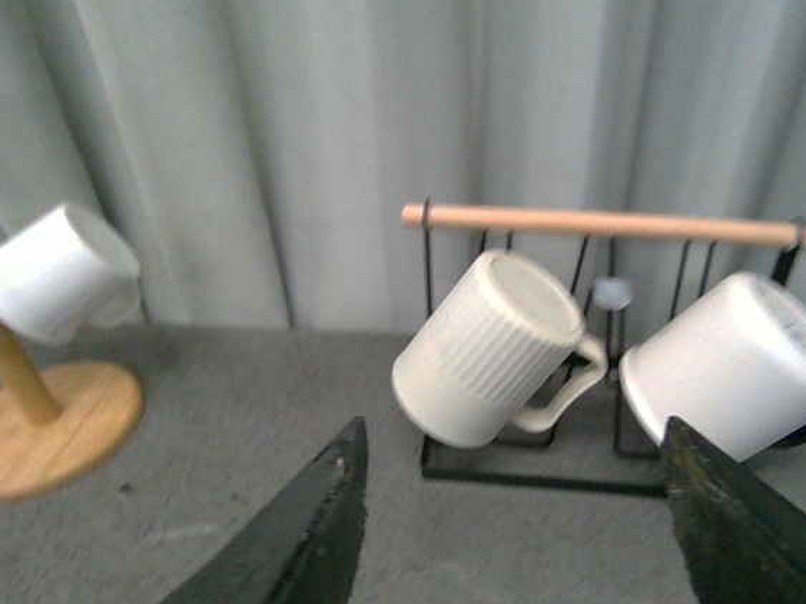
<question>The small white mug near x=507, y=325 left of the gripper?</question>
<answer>no</answer>
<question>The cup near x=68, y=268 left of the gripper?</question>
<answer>yes</answer>
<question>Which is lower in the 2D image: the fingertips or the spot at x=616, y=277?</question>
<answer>the fingertips</answer>
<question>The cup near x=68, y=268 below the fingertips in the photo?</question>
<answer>no</answer>
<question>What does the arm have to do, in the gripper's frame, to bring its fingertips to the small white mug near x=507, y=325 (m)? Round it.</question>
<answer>right by 0.02m / down by 0.09m / forward by 0.17m</answer>
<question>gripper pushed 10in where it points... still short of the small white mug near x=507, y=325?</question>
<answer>no</answer>
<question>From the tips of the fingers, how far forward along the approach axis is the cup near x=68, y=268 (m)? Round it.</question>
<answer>~0.24m</answer>
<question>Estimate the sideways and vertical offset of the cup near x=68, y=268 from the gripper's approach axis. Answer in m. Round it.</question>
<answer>left by 0.25m / down by 0.09m</answer>
